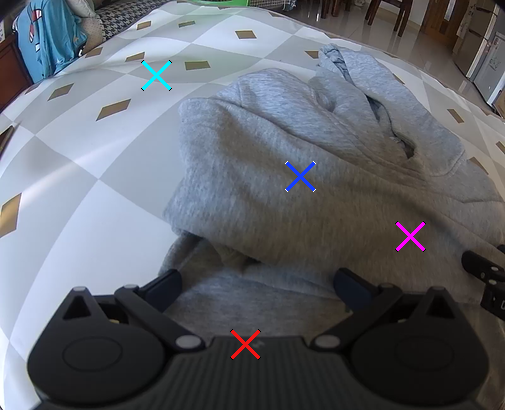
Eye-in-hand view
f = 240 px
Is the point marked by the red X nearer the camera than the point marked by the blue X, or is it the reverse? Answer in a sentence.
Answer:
The closer one is the point marked by the red X.
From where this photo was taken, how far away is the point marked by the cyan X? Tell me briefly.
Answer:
Looks like 310mm.
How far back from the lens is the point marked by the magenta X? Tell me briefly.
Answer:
Around 156mm.
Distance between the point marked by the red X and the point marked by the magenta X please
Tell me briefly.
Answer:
~160mm
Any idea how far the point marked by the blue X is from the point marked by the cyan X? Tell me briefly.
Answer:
Roughly 319mm in a straight line.
